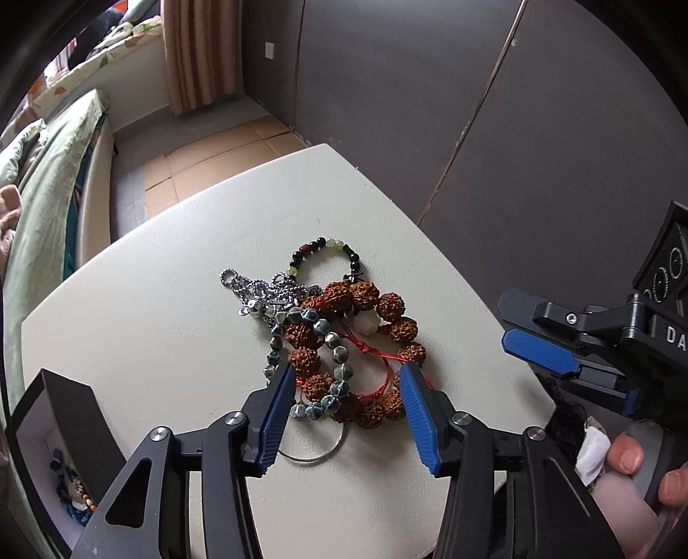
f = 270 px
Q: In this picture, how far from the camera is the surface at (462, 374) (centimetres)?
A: 17.0 centimetres
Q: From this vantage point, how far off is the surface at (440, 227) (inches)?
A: 24.6 inches
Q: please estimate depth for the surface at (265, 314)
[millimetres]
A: 167 millimetres
